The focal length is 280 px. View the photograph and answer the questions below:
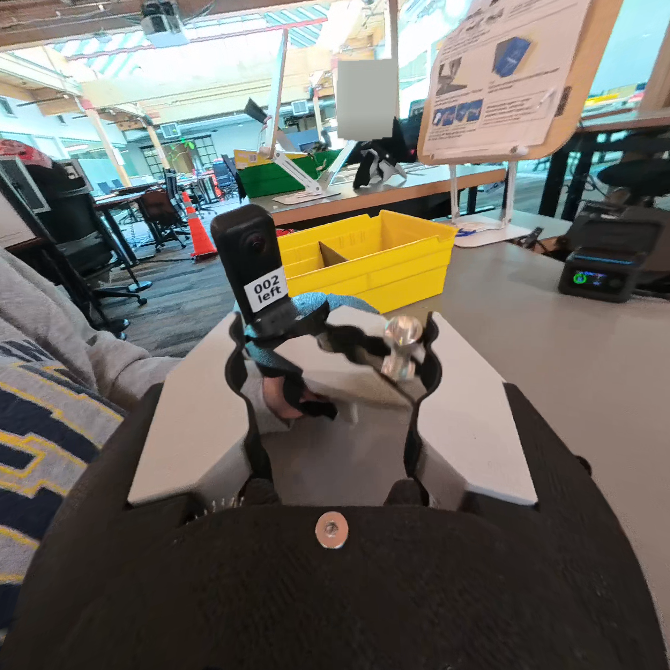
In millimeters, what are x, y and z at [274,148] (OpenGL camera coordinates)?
(-146, 448, -677)

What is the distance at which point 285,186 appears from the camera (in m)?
1.063

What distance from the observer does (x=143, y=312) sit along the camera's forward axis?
95.33 inches

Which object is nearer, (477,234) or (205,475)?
(205,475)

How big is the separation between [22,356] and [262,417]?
0.172 m

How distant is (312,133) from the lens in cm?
480.9

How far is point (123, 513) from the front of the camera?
5.6cm

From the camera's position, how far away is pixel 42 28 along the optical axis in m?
3.784

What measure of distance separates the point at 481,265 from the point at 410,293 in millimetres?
193

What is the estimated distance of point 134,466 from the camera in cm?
6.5

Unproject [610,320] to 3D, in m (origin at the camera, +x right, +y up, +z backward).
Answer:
(0.334, 0.018, -0.340)

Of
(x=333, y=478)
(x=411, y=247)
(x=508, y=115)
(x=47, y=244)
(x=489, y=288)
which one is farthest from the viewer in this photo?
(x=47, y=244)

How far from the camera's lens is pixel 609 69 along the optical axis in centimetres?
312.7

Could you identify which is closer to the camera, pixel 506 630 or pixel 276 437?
pixel 506 630

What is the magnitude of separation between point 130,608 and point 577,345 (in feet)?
1.339

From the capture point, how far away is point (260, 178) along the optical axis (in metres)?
1.039

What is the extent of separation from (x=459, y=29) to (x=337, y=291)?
2.219 feet
